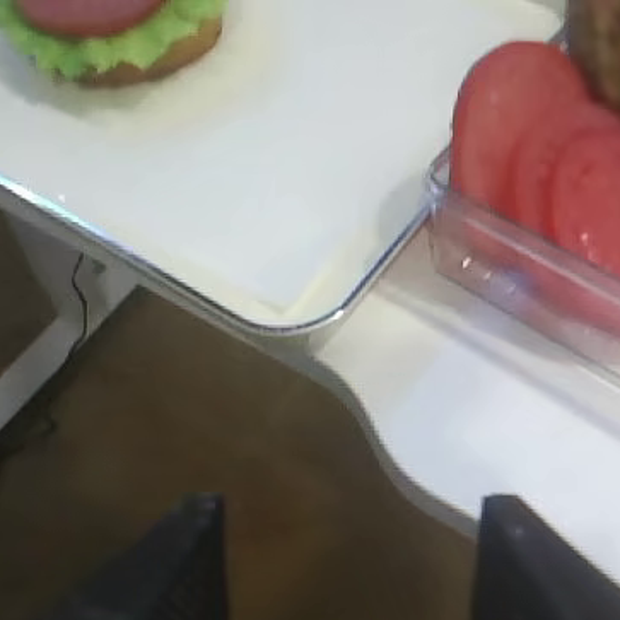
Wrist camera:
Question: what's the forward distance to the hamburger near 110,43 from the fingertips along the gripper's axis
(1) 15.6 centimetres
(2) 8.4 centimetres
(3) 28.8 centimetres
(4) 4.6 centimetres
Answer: (3)

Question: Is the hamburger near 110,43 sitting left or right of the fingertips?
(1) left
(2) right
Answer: (1)

